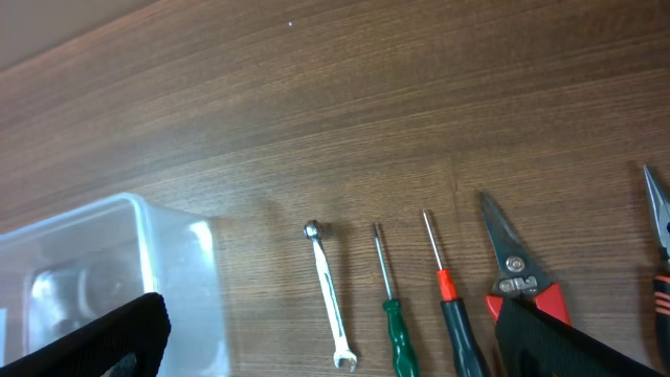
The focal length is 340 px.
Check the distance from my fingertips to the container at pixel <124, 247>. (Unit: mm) approximately 358 mm
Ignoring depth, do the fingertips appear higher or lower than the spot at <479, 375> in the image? higher
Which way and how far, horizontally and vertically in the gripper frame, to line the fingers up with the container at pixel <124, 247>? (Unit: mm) left 229 mm; down 142 mm
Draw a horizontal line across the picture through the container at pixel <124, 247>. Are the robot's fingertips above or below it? below
